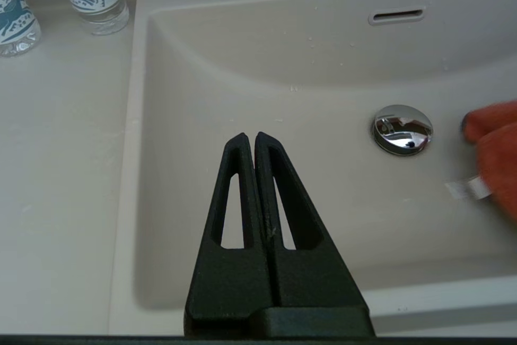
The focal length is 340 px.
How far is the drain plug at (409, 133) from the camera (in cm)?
38.6
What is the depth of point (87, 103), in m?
0.394
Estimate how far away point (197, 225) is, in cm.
33.5
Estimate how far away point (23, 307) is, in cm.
28.0
